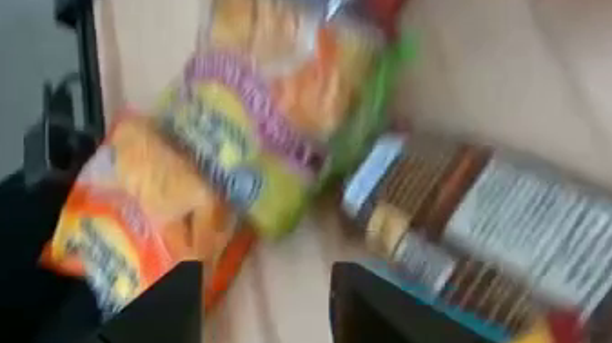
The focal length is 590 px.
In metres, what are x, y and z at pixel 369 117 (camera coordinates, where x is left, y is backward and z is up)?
(-0.028, -0.277, 0.025)

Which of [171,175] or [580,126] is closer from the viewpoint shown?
[580,126]

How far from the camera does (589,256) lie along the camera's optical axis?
245 millimetres

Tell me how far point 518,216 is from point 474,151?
0.032m

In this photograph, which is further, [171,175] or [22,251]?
[22,251]

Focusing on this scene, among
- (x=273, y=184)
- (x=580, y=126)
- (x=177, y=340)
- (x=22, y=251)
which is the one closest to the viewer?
(x=177, y=340)

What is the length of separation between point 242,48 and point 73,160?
0.152 meters

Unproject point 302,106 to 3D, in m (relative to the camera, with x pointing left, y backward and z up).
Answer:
(0.003, -0.281, 0.031)

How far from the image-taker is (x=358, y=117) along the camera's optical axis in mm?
277

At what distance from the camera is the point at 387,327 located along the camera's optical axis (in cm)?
8.2

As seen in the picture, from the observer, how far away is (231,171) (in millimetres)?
302

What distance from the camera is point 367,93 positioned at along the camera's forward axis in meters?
0.276

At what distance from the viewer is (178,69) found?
0.391m

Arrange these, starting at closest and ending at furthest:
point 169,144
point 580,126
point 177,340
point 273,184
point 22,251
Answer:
point 177,340 < point 580,126 < point 273,184 < point 169,144 < point 22,251

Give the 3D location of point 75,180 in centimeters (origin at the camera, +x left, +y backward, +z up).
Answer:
(14.9, -36.5, -0.6)

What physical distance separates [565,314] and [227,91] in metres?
0.180

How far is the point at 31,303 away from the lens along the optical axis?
0.797 meters

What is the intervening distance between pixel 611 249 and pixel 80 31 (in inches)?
15.65

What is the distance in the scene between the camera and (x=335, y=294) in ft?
0.342

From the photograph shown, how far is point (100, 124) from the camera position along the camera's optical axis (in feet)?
1.372

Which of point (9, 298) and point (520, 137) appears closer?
point (520, 137)

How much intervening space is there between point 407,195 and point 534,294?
0.063 m

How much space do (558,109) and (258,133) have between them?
0.131 meters
